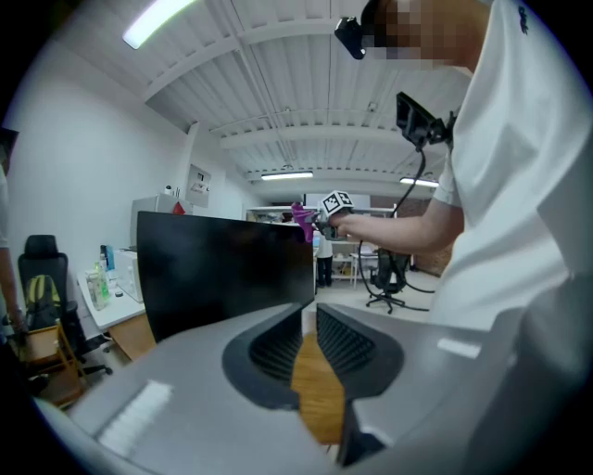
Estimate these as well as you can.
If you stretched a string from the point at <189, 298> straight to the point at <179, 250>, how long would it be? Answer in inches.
Close to 3.7 in.
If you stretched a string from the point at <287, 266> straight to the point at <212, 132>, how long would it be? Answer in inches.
Close to 98.7 in.
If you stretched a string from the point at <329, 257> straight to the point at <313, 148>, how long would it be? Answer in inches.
Close to 81.1 in.
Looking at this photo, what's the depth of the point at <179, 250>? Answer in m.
Maybe 0.206 m.
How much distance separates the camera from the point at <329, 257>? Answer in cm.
The point at <329, 257> sits about 262.6 cm away.
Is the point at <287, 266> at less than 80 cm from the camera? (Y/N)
Y
